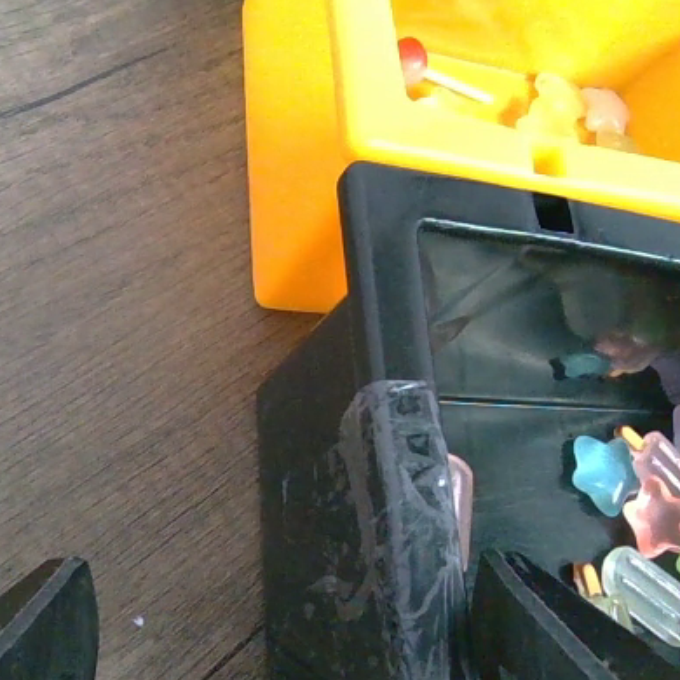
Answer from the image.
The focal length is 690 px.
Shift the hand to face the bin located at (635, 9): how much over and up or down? 10.8 cm right; 7.8 cm up
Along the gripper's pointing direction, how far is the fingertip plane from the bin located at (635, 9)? about 15.9 cm
